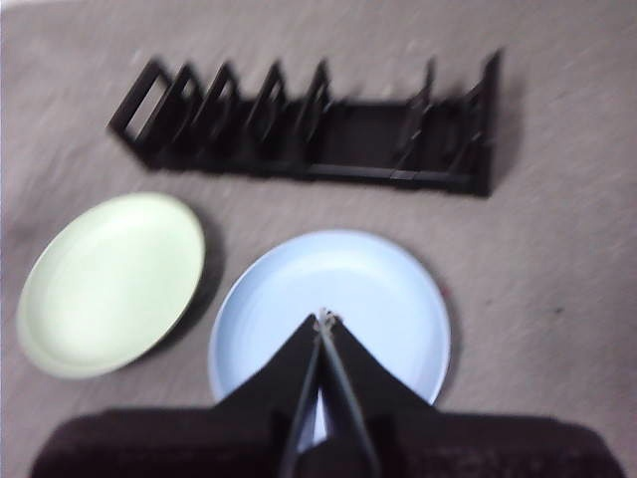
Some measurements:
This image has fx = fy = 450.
What is the depth gap between the gripper fingertips and the green plate near (x=111, y=284), along the approach direction only (inches)?

12.4 inches

What's the left-right separation from the fingertips to the green plate near (x=111, y=284) (inches)?

9.0 inches to the left

